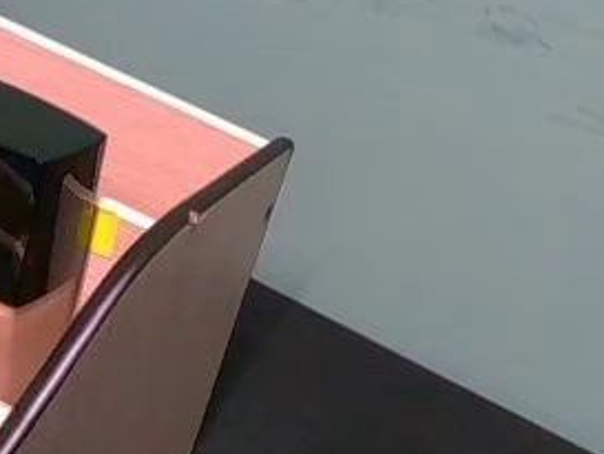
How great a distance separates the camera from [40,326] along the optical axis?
0.226m

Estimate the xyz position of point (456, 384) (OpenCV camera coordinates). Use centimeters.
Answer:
(8.1, 8.2, 44.9)

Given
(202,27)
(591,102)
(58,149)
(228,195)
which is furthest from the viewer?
(202,27)

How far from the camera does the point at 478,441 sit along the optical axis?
0.393m

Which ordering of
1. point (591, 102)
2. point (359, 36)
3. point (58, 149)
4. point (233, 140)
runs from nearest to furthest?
point (58, 149) → point (233, 140) → point (591, 102) → point (359, 36)

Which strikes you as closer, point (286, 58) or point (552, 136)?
point (552, 136)

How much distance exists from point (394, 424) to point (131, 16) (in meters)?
0.244

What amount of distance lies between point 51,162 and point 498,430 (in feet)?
0.904

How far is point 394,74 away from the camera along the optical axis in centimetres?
41.0

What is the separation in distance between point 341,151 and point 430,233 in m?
0.060

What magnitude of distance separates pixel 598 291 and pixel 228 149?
0.219m

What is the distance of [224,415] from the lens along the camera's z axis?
361 mm

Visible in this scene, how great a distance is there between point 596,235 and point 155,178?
0.217 m

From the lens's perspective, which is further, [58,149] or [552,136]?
[552,136]

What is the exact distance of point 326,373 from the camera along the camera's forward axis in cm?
40.5

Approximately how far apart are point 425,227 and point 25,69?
0.212m

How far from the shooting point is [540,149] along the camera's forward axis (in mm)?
394

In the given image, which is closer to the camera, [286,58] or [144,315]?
[144,315]

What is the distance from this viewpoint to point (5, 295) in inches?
8.37

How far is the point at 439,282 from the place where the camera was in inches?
17.18

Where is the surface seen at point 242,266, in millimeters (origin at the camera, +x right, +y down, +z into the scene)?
(-18, 13, 277)

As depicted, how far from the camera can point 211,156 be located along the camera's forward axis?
0.273 meters

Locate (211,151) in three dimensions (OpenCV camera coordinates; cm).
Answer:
(-2.7, -2.3, 27.2)
